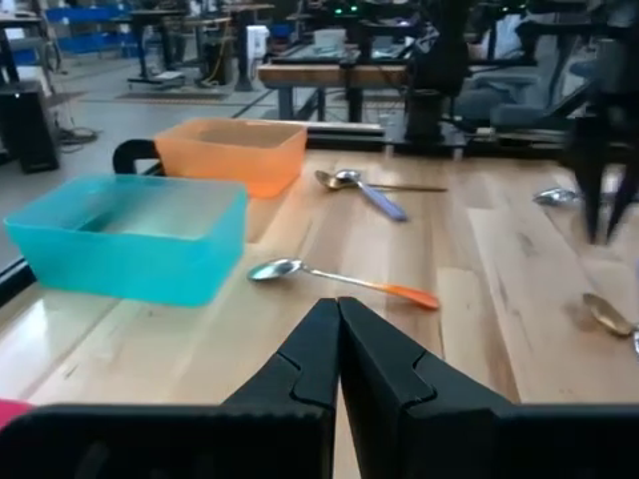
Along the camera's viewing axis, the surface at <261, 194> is 0.56 metres out.
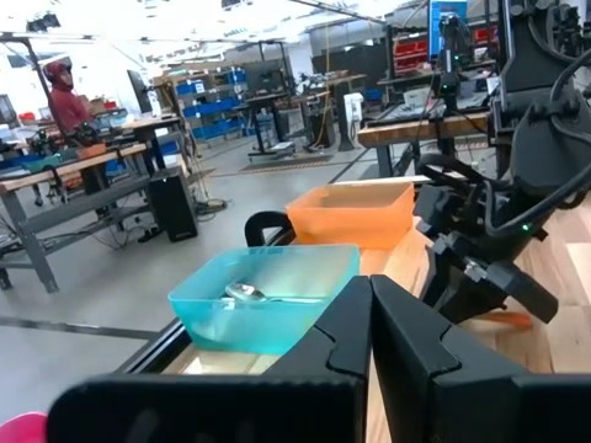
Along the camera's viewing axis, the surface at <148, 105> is 4.97 metres out.
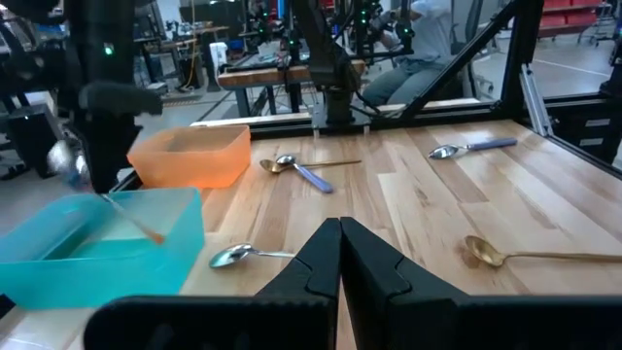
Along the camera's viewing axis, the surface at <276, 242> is 0.37 metres out.
